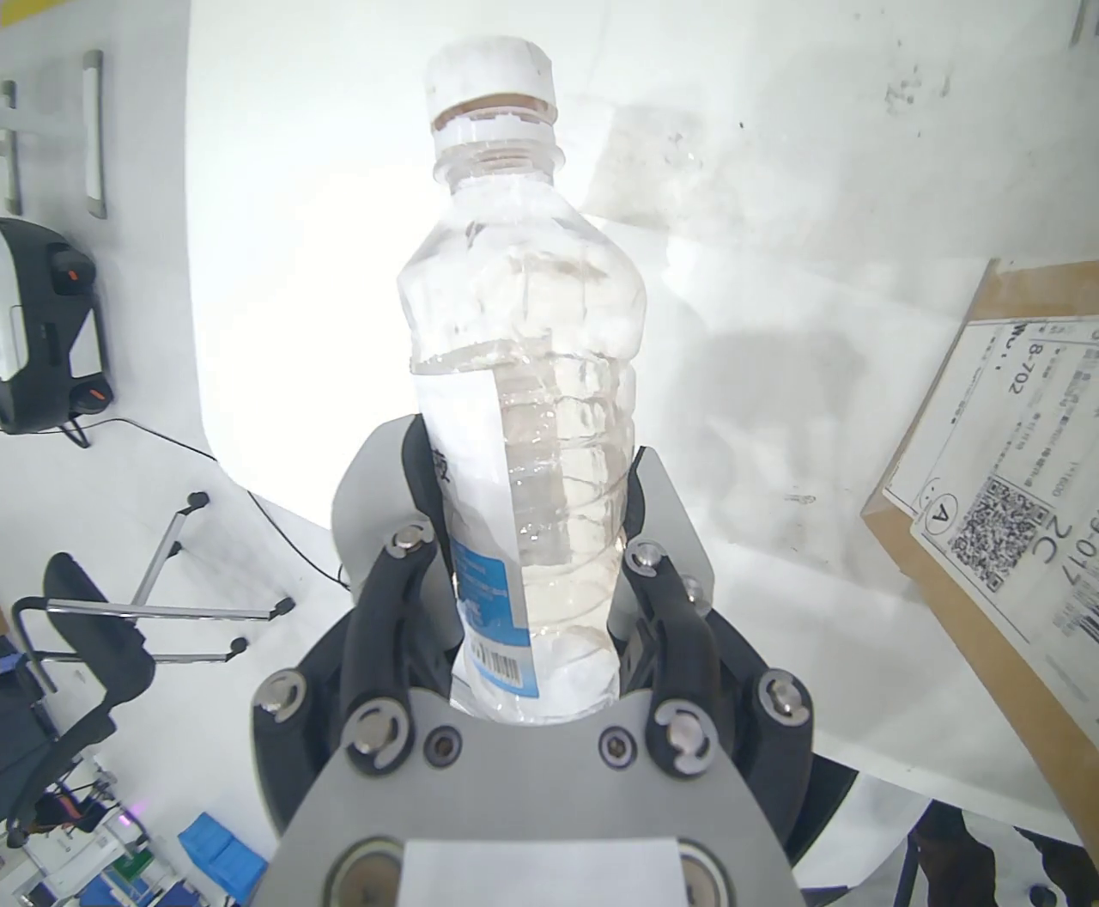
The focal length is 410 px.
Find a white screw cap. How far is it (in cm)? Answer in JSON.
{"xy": [489, 74], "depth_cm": 8.5}
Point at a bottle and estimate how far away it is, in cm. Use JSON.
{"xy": [525, 345], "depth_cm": 8.9}
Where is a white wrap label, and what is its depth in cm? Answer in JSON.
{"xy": [477, 549], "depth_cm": 10.8}
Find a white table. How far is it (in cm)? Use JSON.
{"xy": [773, 258], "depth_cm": 16.9}
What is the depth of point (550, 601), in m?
0.114
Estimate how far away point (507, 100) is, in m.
0.087
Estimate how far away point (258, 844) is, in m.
2.146
